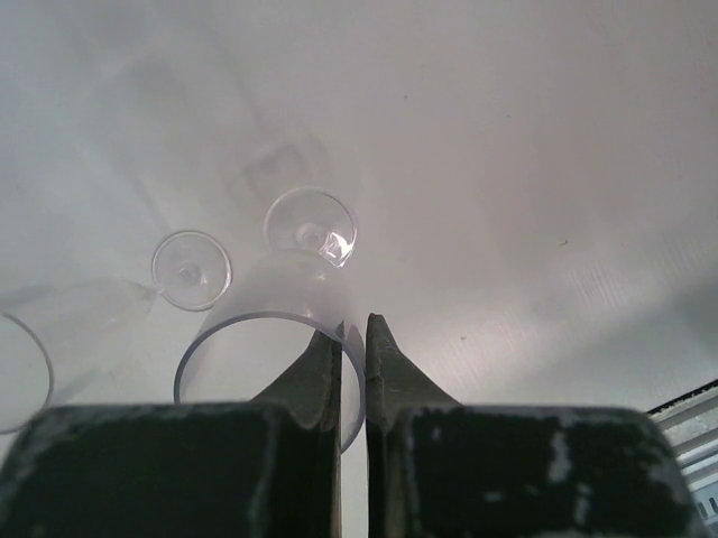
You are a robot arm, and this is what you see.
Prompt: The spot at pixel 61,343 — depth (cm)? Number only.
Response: 17.4

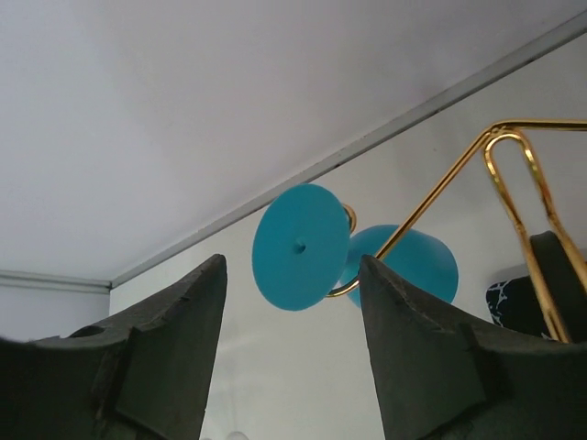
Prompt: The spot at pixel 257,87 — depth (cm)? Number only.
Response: 44.3

